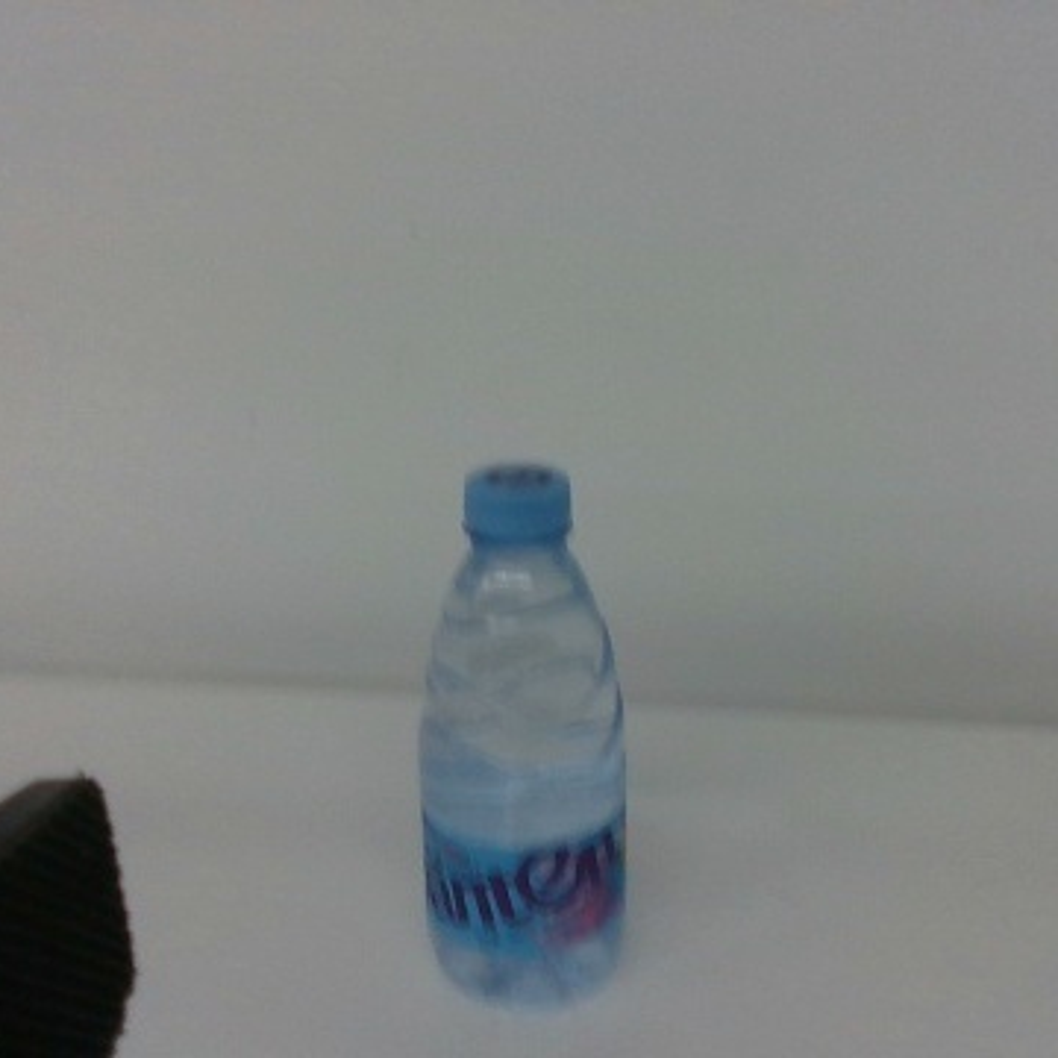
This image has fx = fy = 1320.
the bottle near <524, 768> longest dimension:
7 inches
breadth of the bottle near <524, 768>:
2 inches
